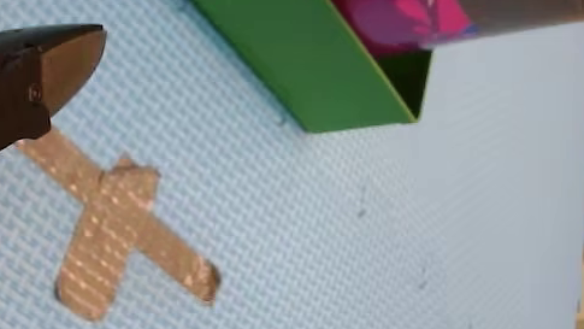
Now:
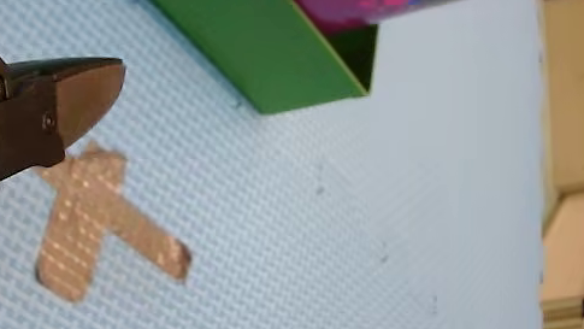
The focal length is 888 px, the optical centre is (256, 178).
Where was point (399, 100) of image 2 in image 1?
[449, 121]
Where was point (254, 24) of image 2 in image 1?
[303, 42]
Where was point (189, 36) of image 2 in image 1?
[236, 48]
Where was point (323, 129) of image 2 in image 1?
[369, 149]
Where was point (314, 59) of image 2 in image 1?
[364, 82]
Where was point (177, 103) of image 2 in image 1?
[218, 117]
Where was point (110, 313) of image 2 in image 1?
out of view
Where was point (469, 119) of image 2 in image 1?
[519, 143]
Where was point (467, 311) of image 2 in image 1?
out of view
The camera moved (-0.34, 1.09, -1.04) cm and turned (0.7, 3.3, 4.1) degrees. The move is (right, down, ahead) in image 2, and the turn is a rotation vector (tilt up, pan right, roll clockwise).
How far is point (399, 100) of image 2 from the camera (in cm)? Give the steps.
In image 1: (449, 121)
Lens distortion: small
Corrected for the turn = (449, 121) rotated by (-0.7, -3.3, -4.1) degrees = (392, 121)
Shift in y = 121 − 100 = 21 px
Pixels from centre = 121 − 178 = -57 px
Depth = (focal length × move down − pixels from centre × move ahead) ÷ shift = (888 × 1.09 − (-57) × (-1.04)) ÷ 21 = (967.92 − 59.28) ÷ 21 = 908.64 ÷ 21 = 43.3 cm
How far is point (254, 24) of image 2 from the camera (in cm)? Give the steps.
In image 1: (303, 42)
Lens distortion: small
Corrected for the turn = (303, 42) rotated by (-0.7, -3.3, -4.1) degrees = (242, 52)
Shift in y = 52 − 24 = 28 px
Pixels from centre = 52 − 178 = -126 px
Depth = (focal length × move down − pixels from centre × move ahead) ÷ shift = (888 × 1.09 − (-126) × (-1.04)) ÷ 28 = (967.92 − 131.04) ÷ 28 = 836.88 ÷ 28 = 29.9 cm
